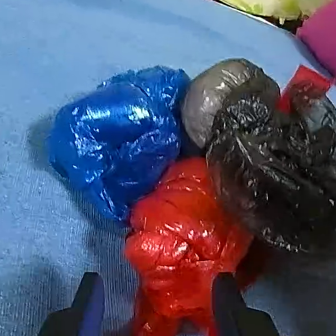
Grasp planning: width of the blue bag located at [117, 140]? -> 5.3 centimeters
camera to the blue bag located at [117, 140] distance pls -> 15.6 centimeters
How far away from the viewer does the red bag located at [185, 252] sit? -> 13.0 centimeters
Figure out whether the grey bag located at [224, 95] or the black bag located at [292, 179] is nearer the camera. -> The black bag
